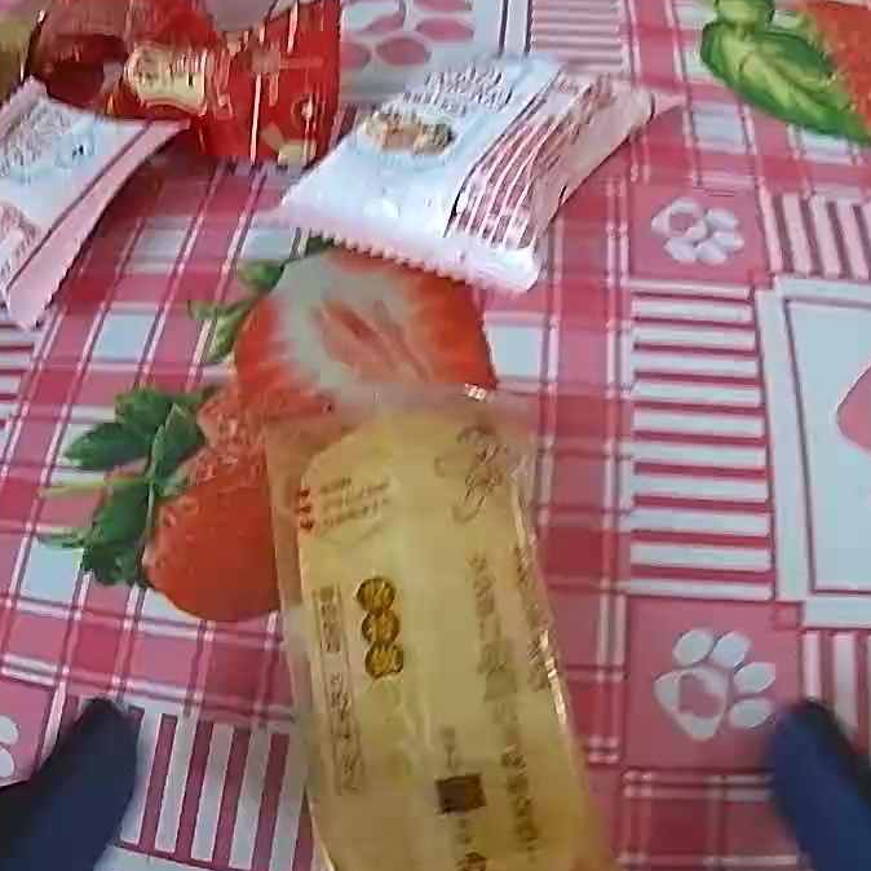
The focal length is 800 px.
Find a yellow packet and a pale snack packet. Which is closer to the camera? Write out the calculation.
Yellow packet: pixel (447, 790), depth ~ 10.2 cm
Pale snack packet: pixel (455, 177), depth ~ 14.4 cm
Depths: 10.2 < 14.4
Closer to the camera: yellow packet
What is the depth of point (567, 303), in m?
0.15
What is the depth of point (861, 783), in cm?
8.5
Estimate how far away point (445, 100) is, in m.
0.15
